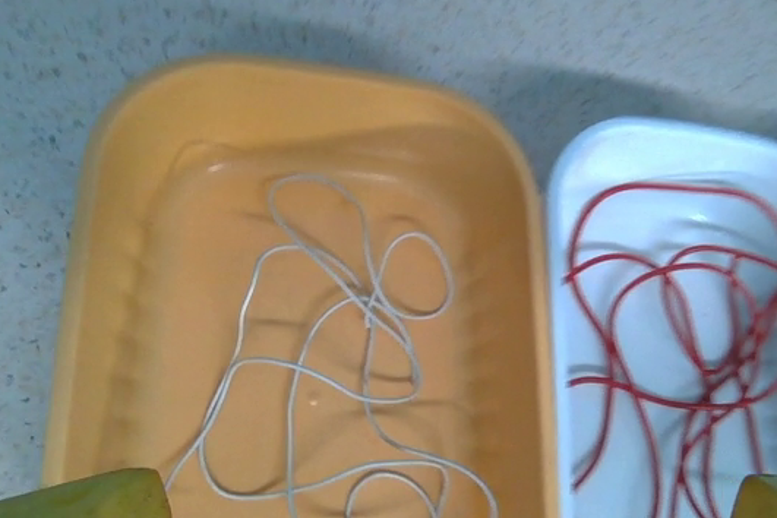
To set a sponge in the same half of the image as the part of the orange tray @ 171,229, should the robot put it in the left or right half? Left.
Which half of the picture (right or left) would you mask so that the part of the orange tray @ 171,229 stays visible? Right.
